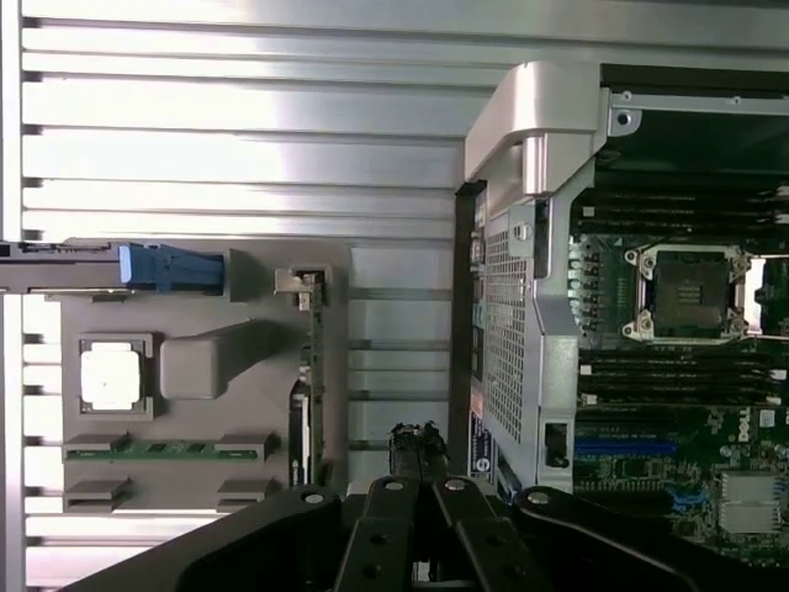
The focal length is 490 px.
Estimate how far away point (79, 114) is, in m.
0.367
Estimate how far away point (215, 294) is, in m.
0.329
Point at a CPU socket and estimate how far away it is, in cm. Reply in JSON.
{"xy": [692, 284], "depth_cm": 36.4}
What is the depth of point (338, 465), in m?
0.376
